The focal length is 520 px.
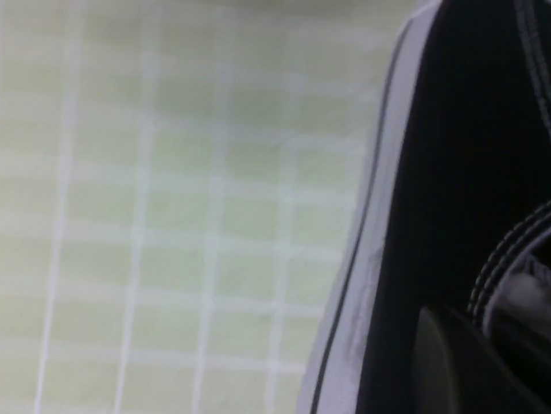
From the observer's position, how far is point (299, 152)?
357 millimetres

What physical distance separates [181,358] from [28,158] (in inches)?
6.28

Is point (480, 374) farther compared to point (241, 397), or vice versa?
point (241, 397)

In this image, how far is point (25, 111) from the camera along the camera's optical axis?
32.6cm

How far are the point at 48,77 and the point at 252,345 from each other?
0.22 m

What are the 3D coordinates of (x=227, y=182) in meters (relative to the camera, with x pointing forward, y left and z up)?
(0.345, 0.032, 0.016)

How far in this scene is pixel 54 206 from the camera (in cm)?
32.4

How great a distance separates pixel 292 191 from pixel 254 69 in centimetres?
8.7

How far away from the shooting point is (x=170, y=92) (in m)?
0.34

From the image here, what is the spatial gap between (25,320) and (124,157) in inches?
4.66

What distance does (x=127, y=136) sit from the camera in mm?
336

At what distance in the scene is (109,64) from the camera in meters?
0.34

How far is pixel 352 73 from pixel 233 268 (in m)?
0.16

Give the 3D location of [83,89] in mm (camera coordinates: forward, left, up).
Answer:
(334, 125, 76)

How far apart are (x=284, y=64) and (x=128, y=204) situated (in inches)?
5.62

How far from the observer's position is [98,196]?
329mm

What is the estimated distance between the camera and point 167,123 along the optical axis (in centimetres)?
34.2

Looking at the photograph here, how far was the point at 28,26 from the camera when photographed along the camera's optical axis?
1.089 ft

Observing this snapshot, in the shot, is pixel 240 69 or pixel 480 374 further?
pixel 240 69

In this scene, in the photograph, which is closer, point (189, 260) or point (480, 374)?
point (480, 374)

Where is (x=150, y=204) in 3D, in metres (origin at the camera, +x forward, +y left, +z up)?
(0.335, 0.081, 0.002)
